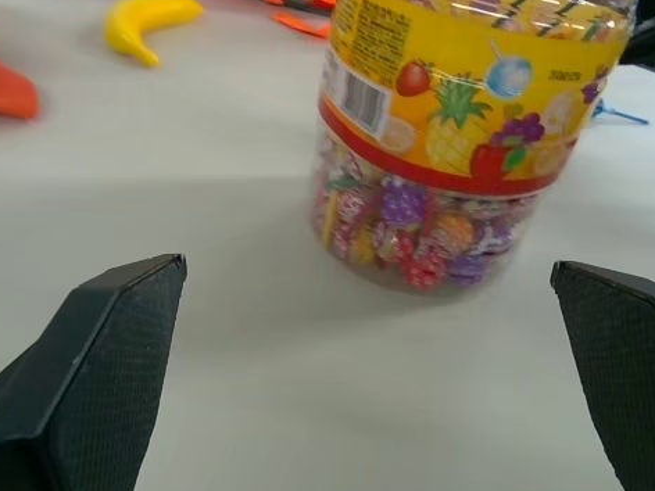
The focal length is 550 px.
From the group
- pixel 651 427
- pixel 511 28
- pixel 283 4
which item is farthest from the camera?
pixel 283 4

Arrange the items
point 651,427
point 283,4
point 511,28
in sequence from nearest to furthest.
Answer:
1. point 651,427
2. point 511,28
3. point 283,4

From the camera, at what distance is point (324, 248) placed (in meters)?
0.28

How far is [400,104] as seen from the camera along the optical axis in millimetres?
203

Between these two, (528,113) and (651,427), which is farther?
(528,113)

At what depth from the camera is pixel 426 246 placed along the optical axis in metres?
0.24

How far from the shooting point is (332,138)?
241mm

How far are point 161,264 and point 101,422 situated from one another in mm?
31

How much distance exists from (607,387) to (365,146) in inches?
6.04

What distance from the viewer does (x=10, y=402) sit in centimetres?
5.9

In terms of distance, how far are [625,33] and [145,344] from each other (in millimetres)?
194

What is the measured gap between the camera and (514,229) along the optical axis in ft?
0.80

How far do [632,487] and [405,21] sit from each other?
0.16 metres

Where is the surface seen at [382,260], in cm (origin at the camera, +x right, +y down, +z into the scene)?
(2.5, 0.7, 25.3)

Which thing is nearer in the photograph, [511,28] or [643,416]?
[643,416]

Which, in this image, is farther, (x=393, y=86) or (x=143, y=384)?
(x=393, y=86)

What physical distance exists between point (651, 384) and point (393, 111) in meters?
0.15

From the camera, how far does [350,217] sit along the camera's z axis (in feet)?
0.82

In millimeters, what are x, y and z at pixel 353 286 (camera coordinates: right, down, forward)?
(12, 20, 264)

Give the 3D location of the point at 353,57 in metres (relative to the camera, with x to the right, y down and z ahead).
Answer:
(0.010, -0.073, 0.212)

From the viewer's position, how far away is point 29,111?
0.31m

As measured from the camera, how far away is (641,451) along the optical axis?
2.91 inches

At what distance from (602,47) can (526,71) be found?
0.097 feet
